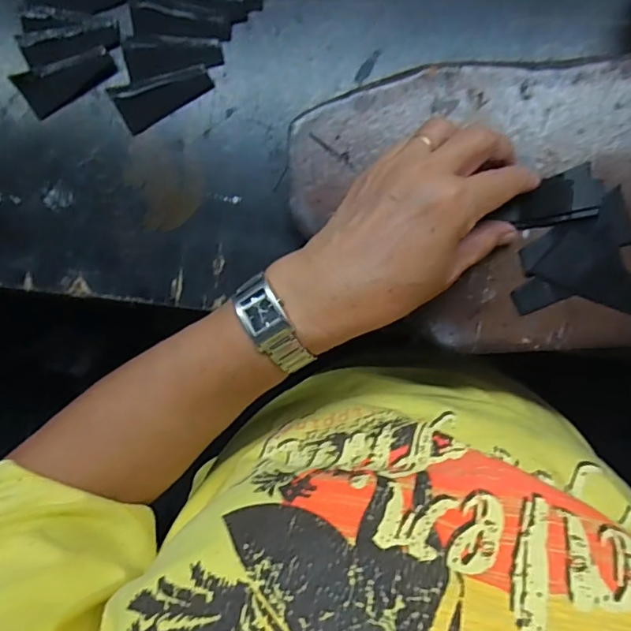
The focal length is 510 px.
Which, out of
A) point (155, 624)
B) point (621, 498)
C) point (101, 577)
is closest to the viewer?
point (155, 624)

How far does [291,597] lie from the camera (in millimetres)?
180

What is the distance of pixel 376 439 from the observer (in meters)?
0.272

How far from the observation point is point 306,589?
0.599 ft

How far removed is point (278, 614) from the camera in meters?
0.176

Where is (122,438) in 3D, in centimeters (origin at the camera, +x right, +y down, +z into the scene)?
(-10.1, 6.5, 27.0)

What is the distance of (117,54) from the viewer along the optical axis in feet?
1.130

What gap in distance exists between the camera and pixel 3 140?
0.352 meters

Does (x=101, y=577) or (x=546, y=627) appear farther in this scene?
(x=101, y=577)

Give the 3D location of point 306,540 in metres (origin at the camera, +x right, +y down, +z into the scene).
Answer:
(-0.004, 0.087, 0.198)

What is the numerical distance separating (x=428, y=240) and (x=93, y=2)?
28.5cm

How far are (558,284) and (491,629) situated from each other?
19.8 centimetres

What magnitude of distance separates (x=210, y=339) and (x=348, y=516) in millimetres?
115

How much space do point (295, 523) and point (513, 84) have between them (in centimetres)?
27.7

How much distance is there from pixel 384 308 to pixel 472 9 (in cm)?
21.8

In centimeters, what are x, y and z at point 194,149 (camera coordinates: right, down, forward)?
(-8.1, -11.1, 34.3)

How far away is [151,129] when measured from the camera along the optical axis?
0.344m

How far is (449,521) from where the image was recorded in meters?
0.215

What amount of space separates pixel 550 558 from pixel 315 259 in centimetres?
16.6

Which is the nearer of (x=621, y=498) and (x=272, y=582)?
(x=272, y=582)

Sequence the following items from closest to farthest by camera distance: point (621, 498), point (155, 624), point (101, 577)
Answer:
point (155, 624) → point (101, 577) → point (621, 498)

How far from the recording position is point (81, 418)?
10.97 inches

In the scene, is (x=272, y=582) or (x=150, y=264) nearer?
(x=272, y=582)
